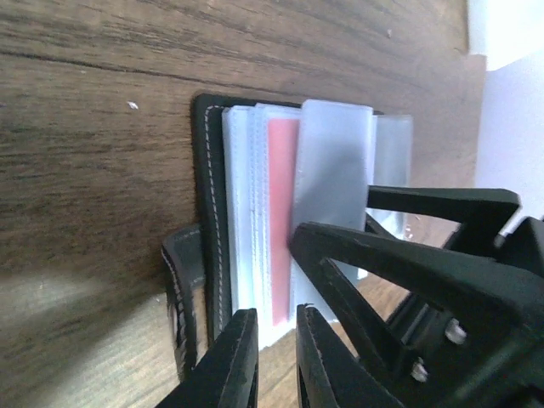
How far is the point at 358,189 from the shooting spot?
149mm

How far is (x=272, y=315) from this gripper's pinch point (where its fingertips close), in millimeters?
40

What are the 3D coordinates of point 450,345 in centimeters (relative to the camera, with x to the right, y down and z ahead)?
(5.3, 4.2, 10.0)

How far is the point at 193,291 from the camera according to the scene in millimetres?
114

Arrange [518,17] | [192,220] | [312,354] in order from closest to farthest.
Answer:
1. [312,354]
2. [192,220]
3. [518,17]

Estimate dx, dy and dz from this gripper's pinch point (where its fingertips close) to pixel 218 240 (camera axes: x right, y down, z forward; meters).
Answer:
(-0.020, -0.023, 0.019)

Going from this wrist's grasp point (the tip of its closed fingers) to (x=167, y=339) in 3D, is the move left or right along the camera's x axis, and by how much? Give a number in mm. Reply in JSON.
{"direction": "left", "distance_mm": 36}

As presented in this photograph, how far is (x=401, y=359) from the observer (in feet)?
0.39

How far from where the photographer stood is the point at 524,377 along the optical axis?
84 millimetres

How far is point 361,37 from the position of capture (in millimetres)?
193

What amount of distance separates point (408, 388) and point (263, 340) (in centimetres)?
5.5

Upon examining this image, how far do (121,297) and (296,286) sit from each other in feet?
0.23

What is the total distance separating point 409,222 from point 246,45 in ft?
0.78

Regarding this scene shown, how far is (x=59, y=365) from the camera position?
0.274ft

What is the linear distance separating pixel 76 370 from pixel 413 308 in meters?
0.33

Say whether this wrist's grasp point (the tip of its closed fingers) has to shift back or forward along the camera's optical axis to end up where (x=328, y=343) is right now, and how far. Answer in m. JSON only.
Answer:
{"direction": "back", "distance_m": 0.026}

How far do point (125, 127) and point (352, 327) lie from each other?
0.335ft

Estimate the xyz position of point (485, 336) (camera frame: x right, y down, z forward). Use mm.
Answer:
(56, 34, 87)

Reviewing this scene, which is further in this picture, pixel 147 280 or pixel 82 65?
pixel 147 280

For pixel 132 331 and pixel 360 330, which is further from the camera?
pixel 360 330

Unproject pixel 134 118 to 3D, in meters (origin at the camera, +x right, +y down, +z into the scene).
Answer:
(-0.039, -0.025, 0.092)

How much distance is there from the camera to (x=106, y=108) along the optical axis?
0.09m

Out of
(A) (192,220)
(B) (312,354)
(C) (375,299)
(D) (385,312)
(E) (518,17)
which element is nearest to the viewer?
(B) (312,354)

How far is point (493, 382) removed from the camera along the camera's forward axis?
0.291ft

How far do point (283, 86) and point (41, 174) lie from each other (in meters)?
0.10

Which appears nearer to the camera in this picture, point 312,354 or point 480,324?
point 312,354

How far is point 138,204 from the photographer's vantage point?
9.6cm
